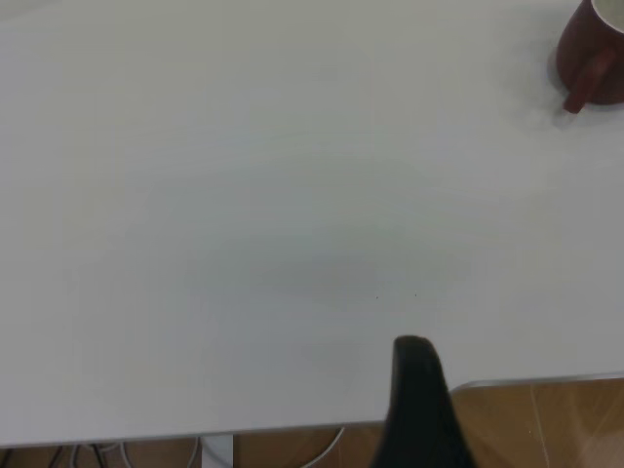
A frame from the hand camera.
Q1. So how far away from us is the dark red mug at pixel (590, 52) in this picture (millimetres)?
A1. Its depth is about 509 mm.

